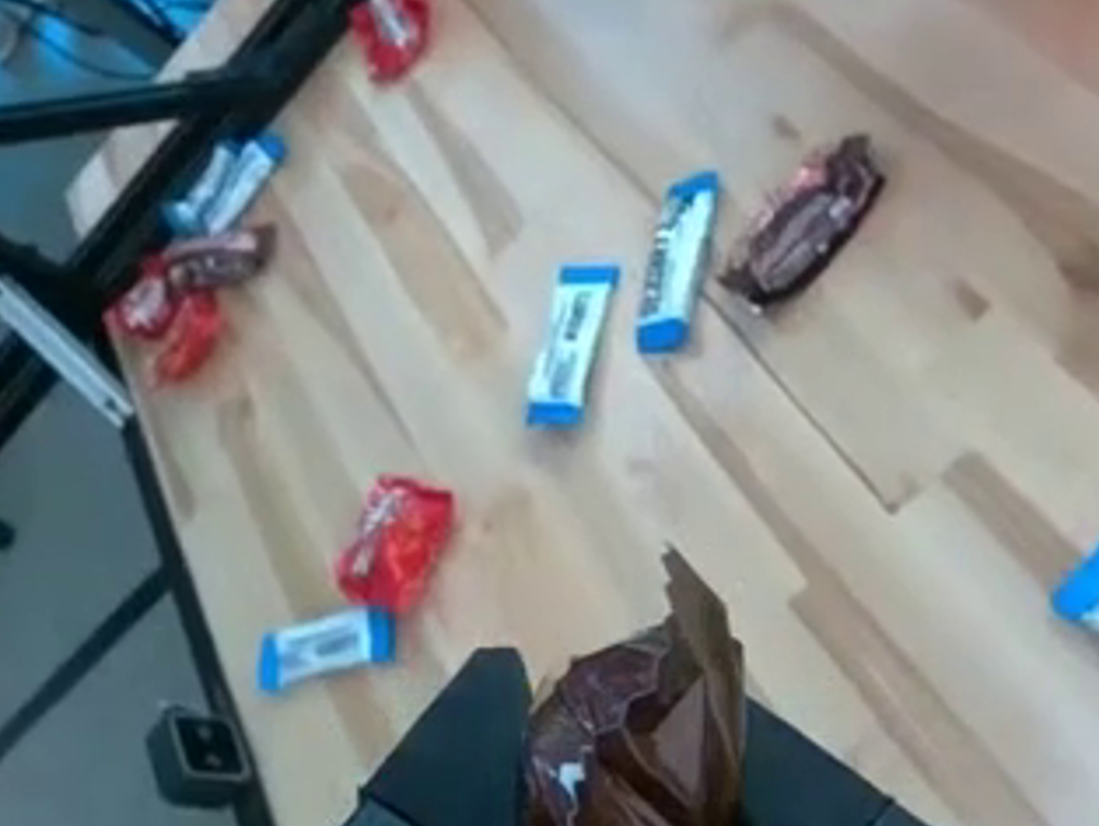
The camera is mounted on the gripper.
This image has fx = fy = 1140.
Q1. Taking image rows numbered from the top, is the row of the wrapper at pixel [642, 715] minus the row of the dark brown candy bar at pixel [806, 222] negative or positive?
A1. positive

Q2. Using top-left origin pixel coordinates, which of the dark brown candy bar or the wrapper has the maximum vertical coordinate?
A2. the wrapper

